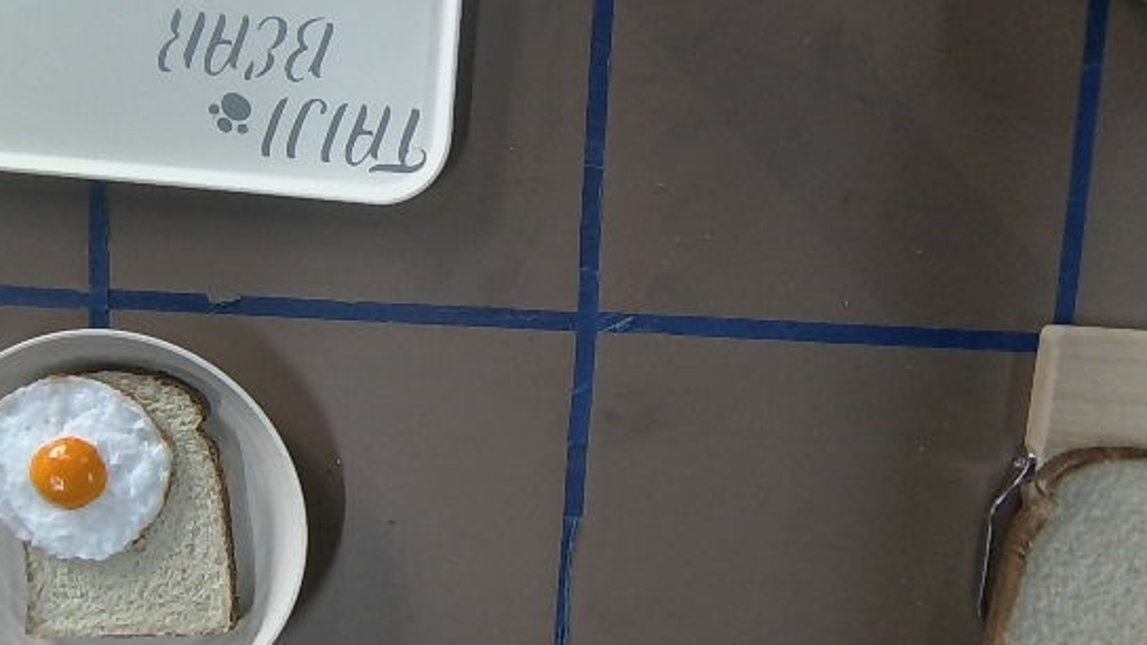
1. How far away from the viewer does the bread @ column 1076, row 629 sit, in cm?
roughly 47.3 centimeters
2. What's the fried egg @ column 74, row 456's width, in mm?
roughly 93 millimeters
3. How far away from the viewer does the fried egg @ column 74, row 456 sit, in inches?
roughly 18.4 inches
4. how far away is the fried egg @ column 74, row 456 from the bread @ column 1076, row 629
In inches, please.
roughly 19.4 inches
